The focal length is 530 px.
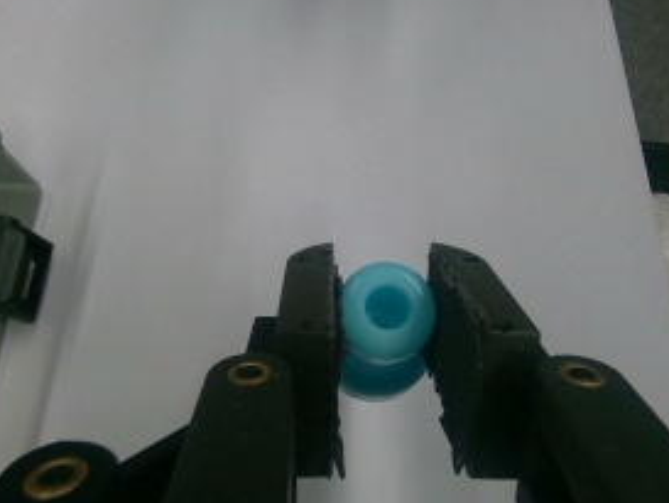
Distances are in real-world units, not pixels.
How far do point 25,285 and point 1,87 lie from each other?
0.305ft

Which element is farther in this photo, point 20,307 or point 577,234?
point 577,234

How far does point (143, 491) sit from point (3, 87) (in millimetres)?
206

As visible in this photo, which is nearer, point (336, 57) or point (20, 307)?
point (20, 307)

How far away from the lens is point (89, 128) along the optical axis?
202 mm

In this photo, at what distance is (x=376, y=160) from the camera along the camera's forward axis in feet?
0.644

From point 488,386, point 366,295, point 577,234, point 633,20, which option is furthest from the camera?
point 633,20

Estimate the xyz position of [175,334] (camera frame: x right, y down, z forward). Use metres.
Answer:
(-0.052, 0.027, 0.173)

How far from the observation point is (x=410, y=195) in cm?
19.1

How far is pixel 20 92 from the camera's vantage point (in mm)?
209

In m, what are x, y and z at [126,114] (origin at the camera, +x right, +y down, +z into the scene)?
(-0.080, -0.053, 0.204)

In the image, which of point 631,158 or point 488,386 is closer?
point 488,386

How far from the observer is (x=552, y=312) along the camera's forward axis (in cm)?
17.6

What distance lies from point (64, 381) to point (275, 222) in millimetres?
85

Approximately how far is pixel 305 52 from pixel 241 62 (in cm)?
2.6

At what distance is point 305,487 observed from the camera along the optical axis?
0.156 meters

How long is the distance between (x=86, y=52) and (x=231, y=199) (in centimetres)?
9.2

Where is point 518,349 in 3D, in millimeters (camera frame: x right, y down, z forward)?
(26, 14, 75)

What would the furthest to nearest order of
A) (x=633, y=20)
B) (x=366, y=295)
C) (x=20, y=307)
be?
(x=633, y=20) → (x=20, y=307) → (x=366, y=295)

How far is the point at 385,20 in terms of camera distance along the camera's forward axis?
221 mm

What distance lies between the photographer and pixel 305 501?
155mm

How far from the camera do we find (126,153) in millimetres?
198
